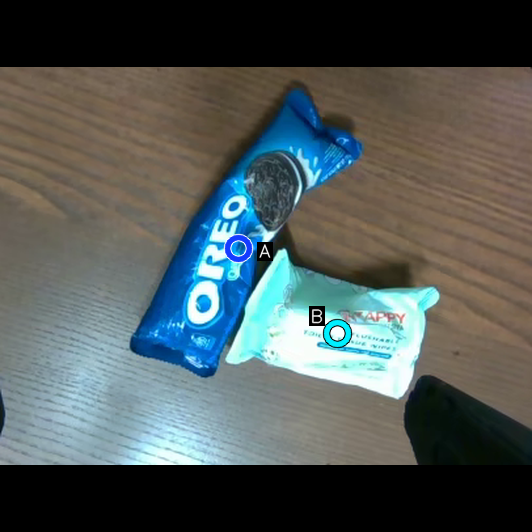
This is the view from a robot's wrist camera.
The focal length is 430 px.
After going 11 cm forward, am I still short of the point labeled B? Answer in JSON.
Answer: {"result": true}
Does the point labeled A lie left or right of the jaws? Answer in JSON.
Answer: {"result": "right"}
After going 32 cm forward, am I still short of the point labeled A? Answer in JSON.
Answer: {"result": false}
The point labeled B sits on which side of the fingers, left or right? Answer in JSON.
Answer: {"result": "right"}
